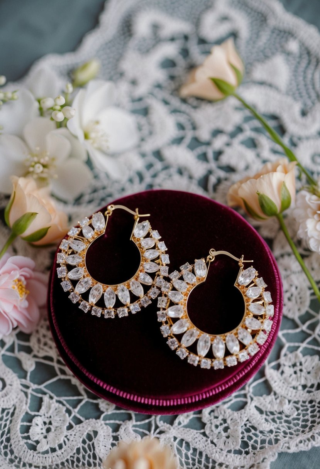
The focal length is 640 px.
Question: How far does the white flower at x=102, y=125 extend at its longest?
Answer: 42mm end to end.

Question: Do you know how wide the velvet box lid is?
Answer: Something like 83mm.

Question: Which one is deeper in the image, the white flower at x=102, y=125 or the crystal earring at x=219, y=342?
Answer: The white flower is farther.

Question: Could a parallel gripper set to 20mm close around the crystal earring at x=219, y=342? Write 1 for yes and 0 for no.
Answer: 0

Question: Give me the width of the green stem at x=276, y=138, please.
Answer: Probably around 3mm.

